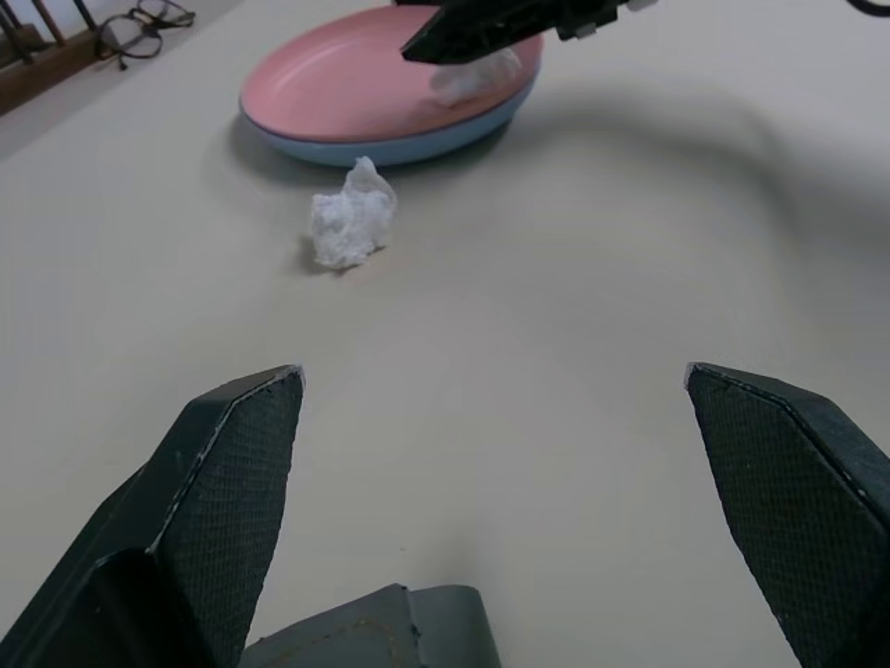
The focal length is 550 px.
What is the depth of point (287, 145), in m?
0.309
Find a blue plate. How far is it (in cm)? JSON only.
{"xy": [374, 146], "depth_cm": 29.2}
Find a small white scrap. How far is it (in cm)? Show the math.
Location: (473, 77)
Edges: (432, 90), (522, 64)
Apparent span = sqrt((522 - 432)^2 + (90 - 64)^2) = 94 px
Actual span ≈ 5.6 cm
Distance = focal length * actual span / apparent span = 550 * 5.6 / 94 = 32.8 cm
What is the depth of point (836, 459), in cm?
6.4
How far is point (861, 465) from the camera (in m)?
0.063
